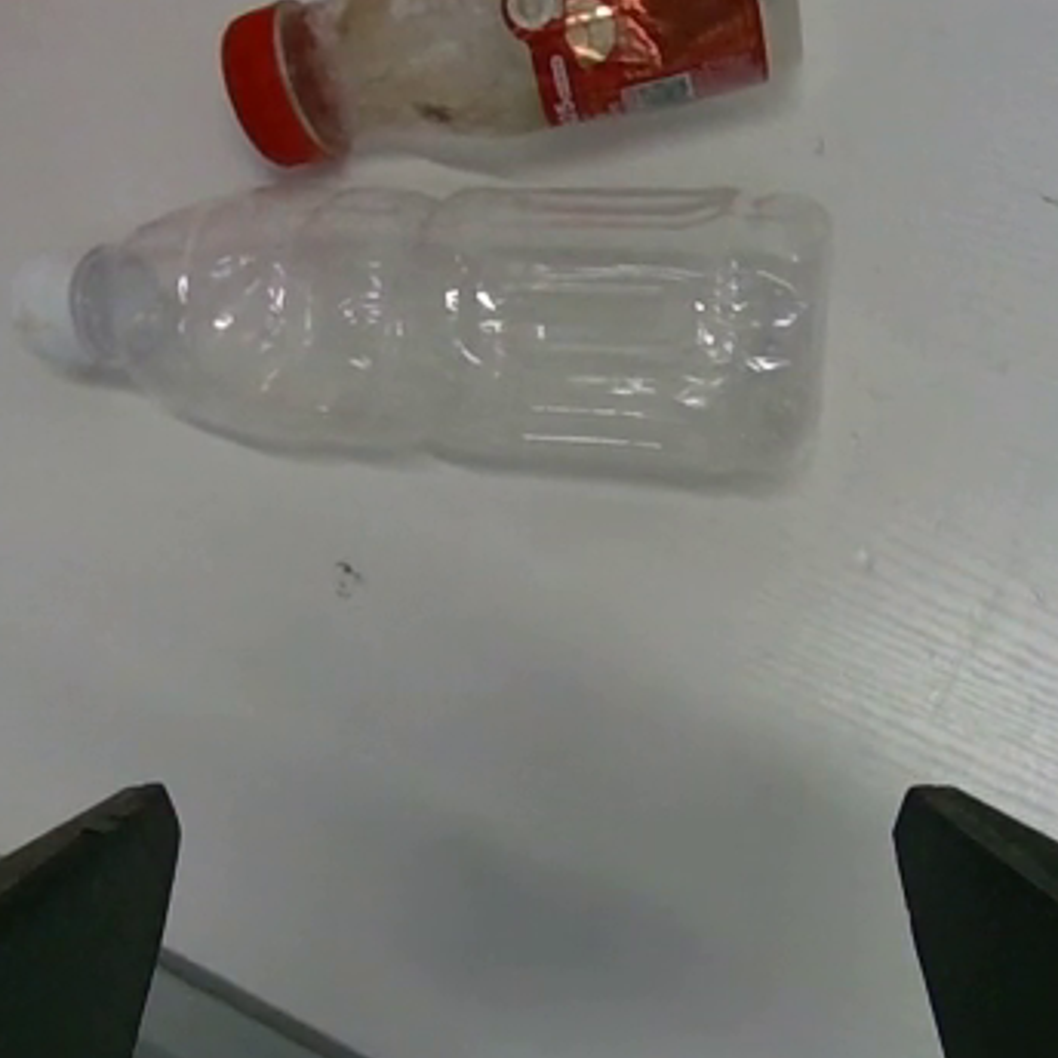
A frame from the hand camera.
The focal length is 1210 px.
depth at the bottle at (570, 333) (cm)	29.5
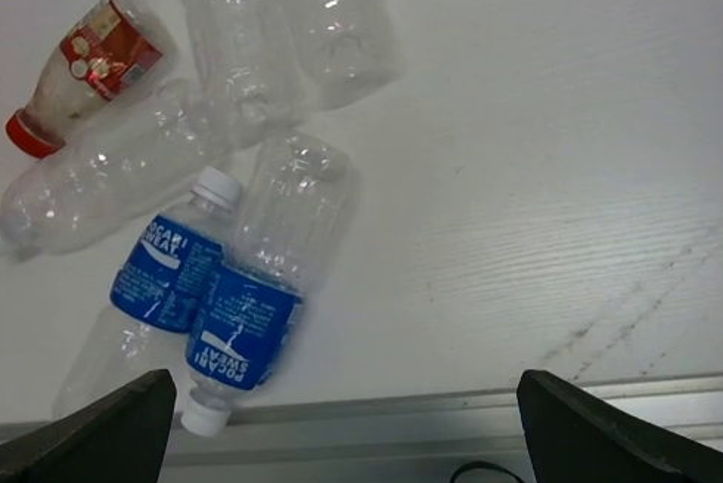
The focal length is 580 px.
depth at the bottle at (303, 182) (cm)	42.2
